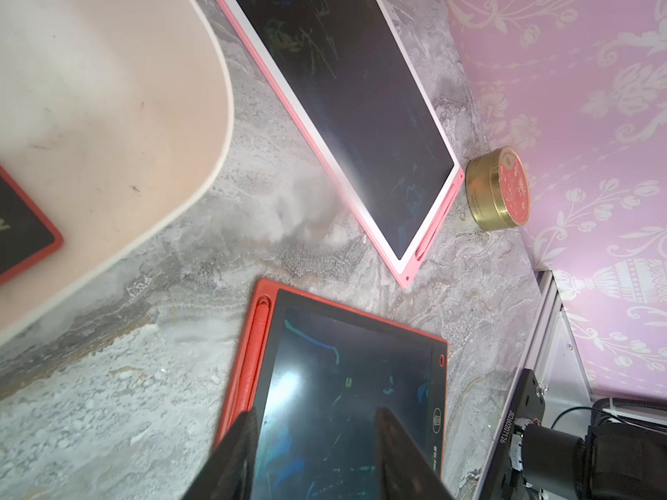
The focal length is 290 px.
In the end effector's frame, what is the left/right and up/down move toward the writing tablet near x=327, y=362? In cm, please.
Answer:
0.8 cm right, then 7.2 cm down
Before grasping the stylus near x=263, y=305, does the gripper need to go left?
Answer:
yep
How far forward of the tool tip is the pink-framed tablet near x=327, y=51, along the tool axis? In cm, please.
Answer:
23.4 cm
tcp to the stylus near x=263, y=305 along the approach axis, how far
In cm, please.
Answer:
9.2 cm
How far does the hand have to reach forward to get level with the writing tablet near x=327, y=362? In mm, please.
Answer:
96 mm
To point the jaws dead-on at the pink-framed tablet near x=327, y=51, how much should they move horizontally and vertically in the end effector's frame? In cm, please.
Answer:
0.9 cm right, then 12.1 cm up
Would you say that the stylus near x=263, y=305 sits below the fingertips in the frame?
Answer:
nope
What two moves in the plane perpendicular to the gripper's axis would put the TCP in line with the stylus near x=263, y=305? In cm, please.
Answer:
3.4 cm left, then 2.3 cm down
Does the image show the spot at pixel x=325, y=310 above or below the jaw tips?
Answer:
above
